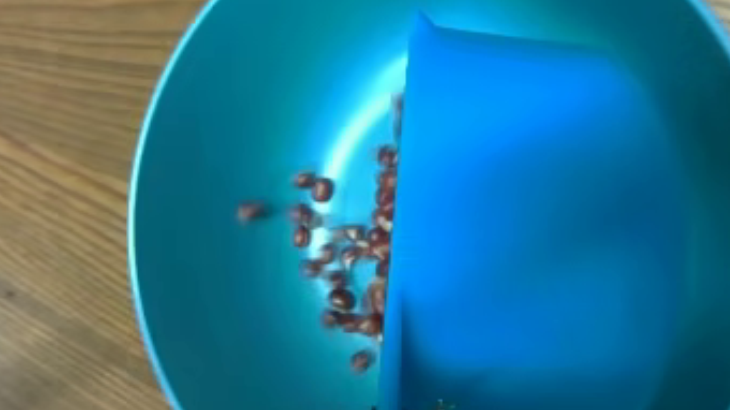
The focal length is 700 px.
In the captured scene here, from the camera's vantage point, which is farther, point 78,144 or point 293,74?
point 78,144

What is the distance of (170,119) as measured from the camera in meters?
0.202

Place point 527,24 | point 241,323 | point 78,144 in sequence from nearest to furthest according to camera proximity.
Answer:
point 527,24, point 241,323, point 78,144

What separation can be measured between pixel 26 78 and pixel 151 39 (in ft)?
0.262

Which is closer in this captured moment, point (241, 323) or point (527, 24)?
point (527, 24)

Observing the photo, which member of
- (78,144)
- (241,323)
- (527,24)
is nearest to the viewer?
(527,24)

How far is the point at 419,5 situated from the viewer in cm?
21.1

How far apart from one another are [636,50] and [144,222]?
141 millimetres

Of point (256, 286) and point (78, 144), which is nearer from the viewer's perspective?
point (256, 286)

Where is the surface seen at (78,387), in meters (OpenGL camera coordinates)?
(-0.137, -0.088, -0.341)

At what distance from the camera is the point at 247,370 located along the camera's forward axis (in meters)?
0.213

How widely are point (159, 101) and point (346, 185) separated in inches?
2.79

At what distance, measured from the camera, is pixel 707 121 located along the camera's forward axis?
6.14 inches

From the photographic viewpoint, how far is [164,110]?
7.85 inches

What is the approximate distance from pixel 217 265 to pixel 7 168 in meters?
0.204

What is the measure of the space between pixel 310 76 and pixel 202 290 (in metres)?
0.076

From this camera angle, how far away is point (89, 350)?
13.36 inches

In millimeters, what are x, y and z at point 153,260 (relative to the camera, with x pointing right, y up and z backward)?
(-60, -16, -203)

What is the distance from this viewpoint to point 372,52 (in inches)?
8.94

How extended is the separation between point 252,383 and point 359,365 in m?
0.039

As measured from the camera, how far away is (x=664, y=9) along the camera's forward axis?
0.493ft

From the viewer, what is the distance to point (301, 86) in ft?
0.746

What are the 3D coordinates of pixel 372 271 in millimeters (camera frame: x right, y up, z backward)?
(3, -23, -239)
